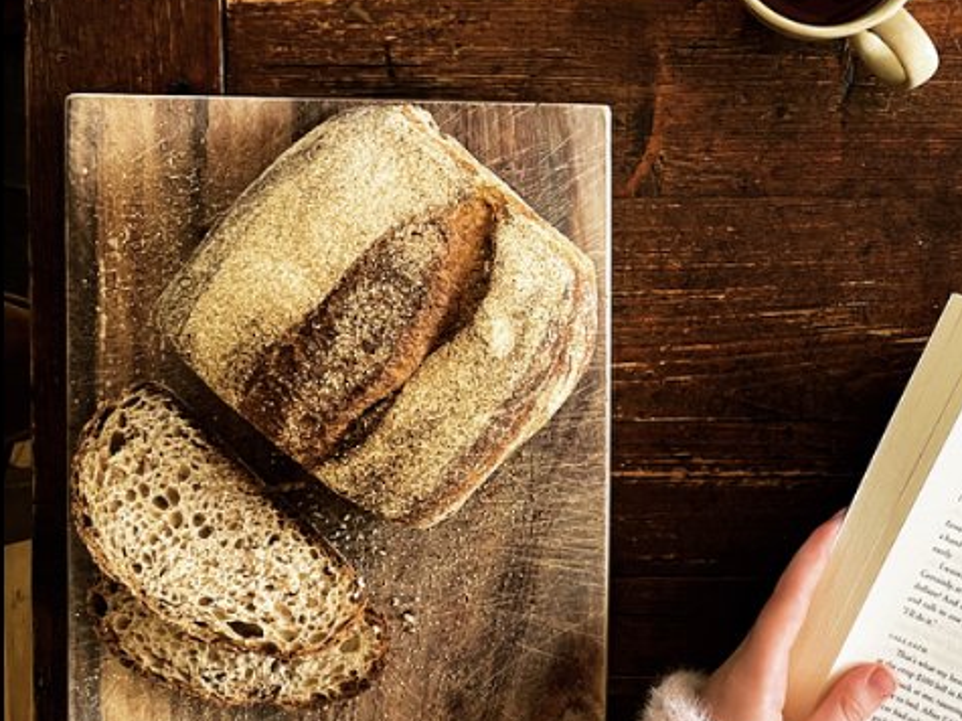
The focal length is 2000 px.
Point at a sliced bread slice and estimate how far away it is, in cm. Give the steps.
Pixel: (237, 663)
Edges: (100, 634), (373, 677)
Size in pixels = sqrt((373 - 100)^2 + (677 - 634)^2) = 276 px
Physical size ≈ 10.9 cm
Distance from the camera = focal length * physical size / size in pixels = 2000 * 10.9 / 276 = 79.0 cm
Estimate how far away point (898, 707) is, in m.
0.806
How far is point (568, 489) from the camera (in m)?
0.805
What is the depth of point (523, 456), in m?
0.801
